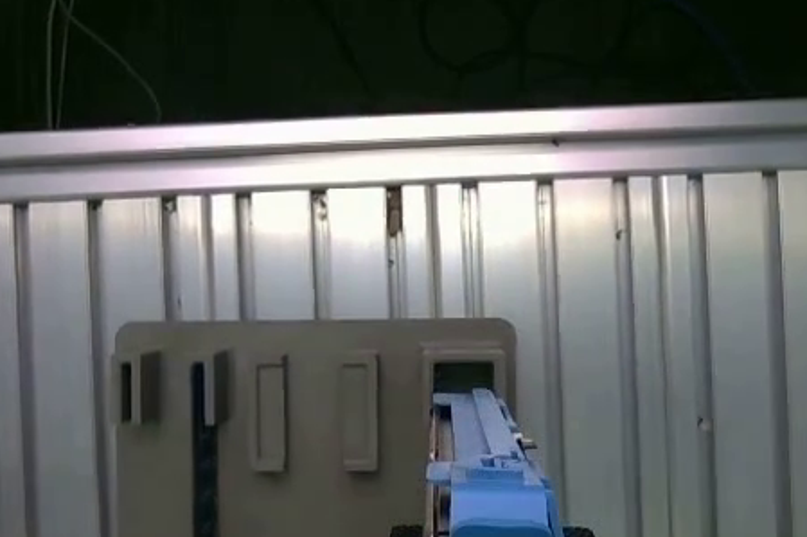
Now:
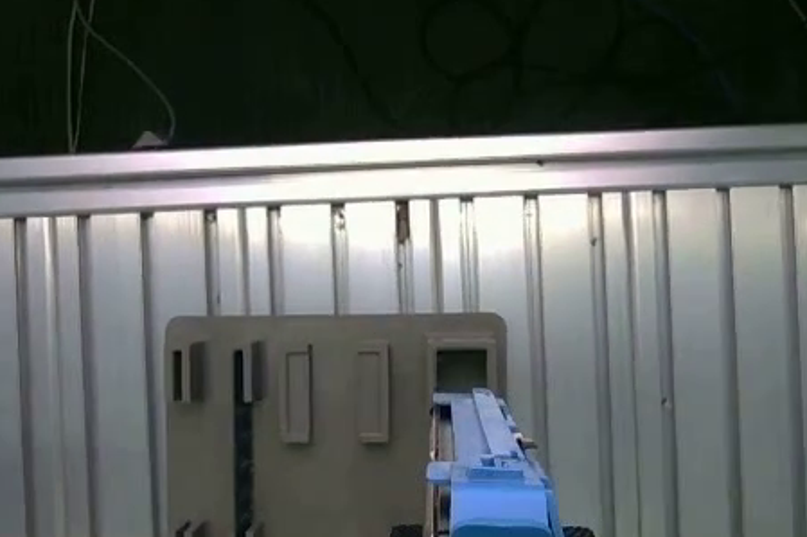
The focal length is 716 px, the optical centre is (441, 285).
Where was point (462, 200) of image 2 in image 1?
[465, 186]
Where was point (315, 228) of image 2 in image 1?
[292, 219]
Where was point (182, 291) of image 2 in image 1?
[136, 294]
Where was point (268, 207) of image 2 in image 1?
[237, 194]
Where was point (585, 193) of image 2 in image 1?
[608, 177]
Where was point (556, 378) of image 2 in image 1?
[574, 394]
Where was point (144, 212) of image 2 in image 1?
[92, 200]
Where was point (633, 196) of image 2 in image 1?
[665, 181]
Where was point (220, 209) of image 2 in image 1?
[180, 196]
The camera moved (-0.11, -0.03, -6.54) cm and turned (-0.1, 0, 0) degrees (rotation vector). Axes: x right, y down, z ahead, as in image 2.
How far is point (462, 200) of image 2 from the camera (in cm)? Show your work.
Match in image 1: (465, 186)
Lens distortion: small
With the camera's turn undone = (465, 186) rotated by (0.1, 0, 0) degrees = (465, 185)
Disparity in y = 185 - 200 = -15 px
Pixels from centre = 185 - 285 = -100 px
Depth = (focal length * move down - pixels from centre * move ahead) / disparity = (716 * (-0.03) - (-100) * (-6.54)) / (-15) = (-21.48 - 654) / (-15) = -675.48 / (-15) = 45.0 cm
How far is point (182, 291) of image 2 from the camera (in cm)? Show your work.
Match in image 1: (136, 294)
Lens distortion: small
With the camera's turn undone = (136, 294) rotated by (0.1, 0, 0) degrees = (136, 293)
Disparity in x = 136 - 182 = -46 px
Pixels from centre = 136 - 441 = -305 px
Depth = (focal length * move right - pixels from centre * move ahead) / disparity = (716 * (-0.11) - (-305) * (-6.54)) / (-46) = (-78.76 - 1994.7) / (-46) = -2073.46 / (-46) = 45.1 cm
